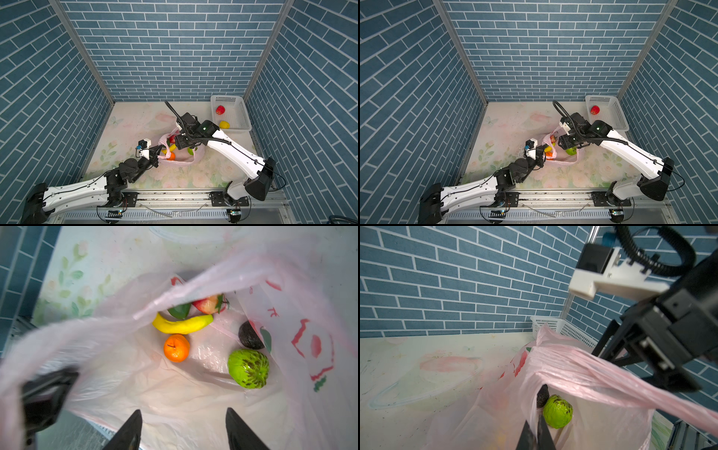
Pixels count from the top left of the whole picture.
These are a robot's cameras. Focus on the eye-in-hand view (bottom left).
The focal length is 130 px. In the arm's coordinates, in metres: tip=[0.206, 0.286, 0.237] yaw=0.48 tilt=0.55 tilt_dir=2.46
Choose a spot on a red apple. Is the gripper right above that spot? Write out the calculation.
Red apple: at (209, 304)
Going straight down, the gripper lands at: (201, 366)
Offset right in the image ≈ 0.019 m
Offset up in the image ≈ 0.129 m
Image right, in the arm's axes = (cos(yaw), sin(yaw)) = (cos(0.48), sin(0.48)) = (0.887, 0.462)
Image up, in the arm's axes = (-sin(yaw), cos(yaw)) = (-0.462, 0.887)
Move = offset right · image right + offset up · image up = 0.019 · (0.887, 0.462) + 0.129 · (-0.462, 0.887) = (-0.043, 0.123) m
Goal = tip + move = (0.206, 0.286) + (-0.043, 0.123) = (0.163, 0.409) m
Distance to move = √((-0.043)² + 0.123²) = 0.130 m
Lined up (within 0.02 m)? 0.130 ≥ 0.02, so no
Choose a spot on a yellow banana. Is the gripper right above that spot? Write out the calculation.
Yellow banana: at (182, 326)
Going straight down, the gripper lands at: (201, 366)
Offset right in the image ≈ -0.043 m
Offset up in the image ≈ 0.090 m
Image right, in the arm's axes = (cos(yaw), sin(yaw)) = (cos(0.48), sin(0.48)) = (0.887, 0.462)
Image up, in the arm's axes = (-sin(yaw), cos(yaw)) = (-0.462, 0.887)
Move = offset right · image right + offset up · image up = -0.043 · (0.887, 0.462) + 0.090 · (-0.462, 0.887) = (-0.080, 0.060) m
Goal = tip + move = (0.206, 0.286) + (-0.080, 0.060) = (0.126, 0.346) m
Distance to move = √((-0.080)² + 0.060²) = 0.100 m
Lined up (within 0.02 m)? 0.100 ≥ 0.02, so no
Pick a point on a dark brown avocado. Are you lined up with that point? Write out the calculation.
Dark brown avocado: at (249, 338)
Going straight down, the gripper lands at: (201, 366)
Offset right in the image ≈ 0.096 m
Offset up in the image ≈ 0.061 m
Image right, in the arm's axes = (cos(yaw), sin(yaw)) = (cos(0.48), sin(0.48)) = (0.887, 0.462)
Image up, in the arm's axes = (-sin(yaw), cos(yaw)) = (-0.462, 0.887)
Move = offset right · image right + offset up · image up = 0.096 · (0.887, 0.462) + 0.061 · (-0.462, 0.887) = (0.057, 0.098) m
Goal = tip + move = (0.206, 0.286) + (0.057, 0.098) = (0.263, 0.384) m
Distance to move = √(0.057² + 0.098²) = 0.113 m
Lined up (within 0.02 m)? 0.113 ≥ 0.02, so no
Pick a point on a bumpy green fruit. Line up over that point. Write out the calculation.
Bumpy green fruit: at (249, 368)
Going straight down, the gripper lands at: (201, 366)
Offset right in the image ≈ 0.089 m
Offset up in the image ≈ 0.010 m
Image right, in the arm's axes = (cos(yaw), sin(yaw)) = (cos(0.48), sin(0.48)) = (0.887, 0.462)
Image up, in the arm's axes = (-sin(yaw), cos(yaw)) = (-0.462, 0.887)
Move = offset right · image right + offset up · image up = 0.089 · (0.887, 0.462) + 0.010 · (-0.462, 0.887) = (0.074, 0.050) m
Goal = tip + move = (0.206, 0.286) + (0.074, 0.050) = (0.280, 0.336) m
Distance to move = √(0.074² + 0.050²) = 0.089 m
Lined up before moving (within 0.02 m)? 0.089 ≥ 0.02, so no
